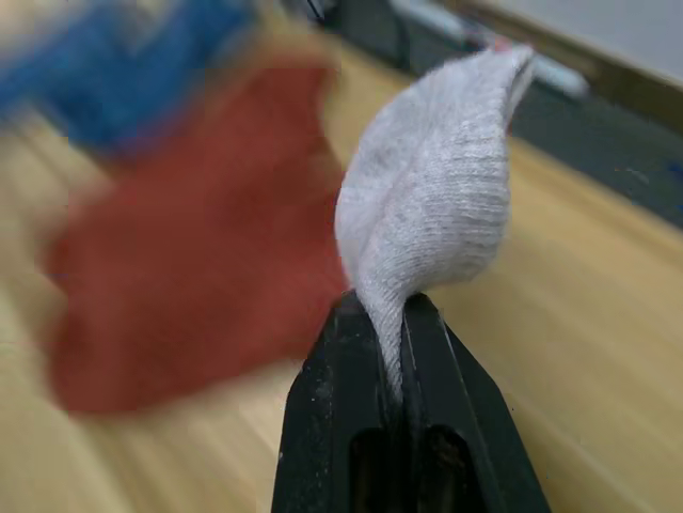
Prompt: In this picture, how far from the camera is the point at column 90, row 425, in millimeters?
Response: 148 mm

Prompt: What is the depth value of the point at column 577, row 269, in millimeters?
Response: 146 mm

Prompt: Which has the larger distance to the camera, the point at column 53, row 299 or the point at column 543, row 326?
Response: the point at column 53, row 299

Prompt: What distance separates the point at column 449, row 73 from the camera, in millimeters?
Response: 94 mm

Prompt: If you stretched a string from the point at column 543, row 326 straight to the point at column 449, row 73, how long would it be, in millimeters?
Response: 89 mm

Prompt: What depth does the camera see the point at column 530, row 309 at, in millimeters?
Response: 142 mm

Prompt: Estimate the camera's range to the point at column 584, row 227. (in millimeters)
Response: 154 mm

